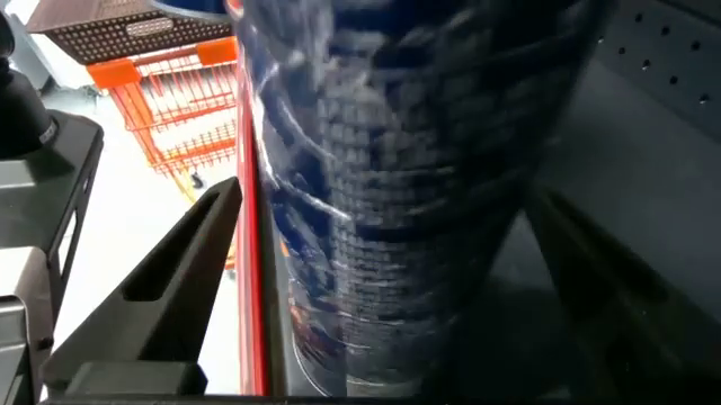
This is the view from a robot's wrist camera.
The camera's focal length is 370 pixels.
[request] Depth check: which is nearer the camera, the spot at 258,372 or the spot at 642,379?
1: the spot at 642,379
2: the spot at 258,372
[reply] 1
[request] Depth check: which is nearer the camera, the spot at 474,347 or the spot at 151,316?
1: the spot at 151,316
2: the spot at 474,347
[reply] 1
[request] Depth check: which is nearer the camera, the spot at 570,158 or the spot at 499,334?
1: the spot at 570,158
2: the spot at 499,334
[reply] 2
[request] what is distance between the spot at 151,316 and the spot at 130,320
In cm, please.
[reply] 0.4 centimetres
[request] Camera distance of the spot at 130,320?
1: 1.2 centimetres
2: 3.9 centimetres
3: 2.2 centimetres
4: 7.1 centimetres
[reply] 4
